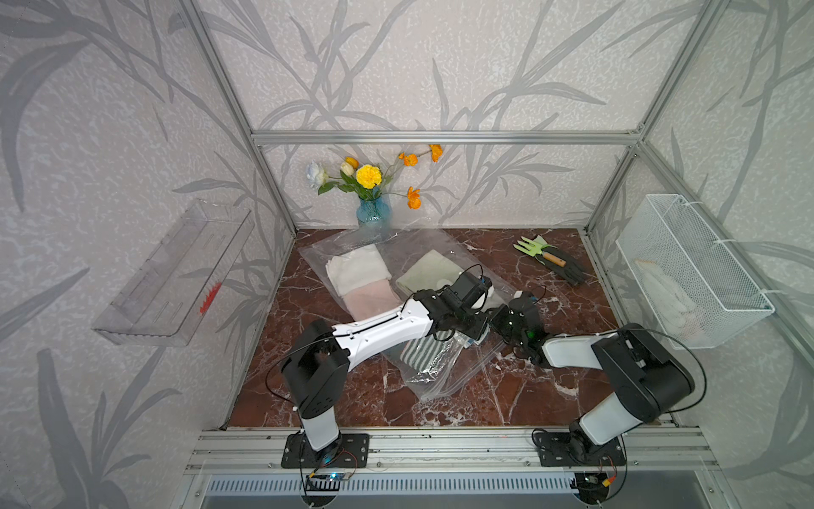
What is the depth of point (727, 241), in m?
0.688
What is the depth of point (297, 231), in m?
1.244
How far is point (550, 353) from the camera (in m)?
0.664
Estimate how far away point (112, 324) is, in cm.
56.4
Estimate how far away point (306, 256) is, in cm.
108.9
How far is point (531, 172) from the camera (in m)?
1.092
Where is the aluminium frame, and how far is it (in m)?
(683, 451), 0.760 m
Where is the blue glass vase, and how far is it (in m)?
(371, 215), 1.128 m
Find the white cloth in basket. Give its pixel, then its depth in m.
(681, 316), 0.739 m
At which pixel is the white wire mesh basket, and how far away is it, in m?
(710, 301), 0.609 m
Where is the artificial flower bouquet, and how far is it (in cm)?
(367, 181), 92.3 cm
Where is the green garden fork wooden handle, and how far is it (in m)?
(548, 256), 1.122 m
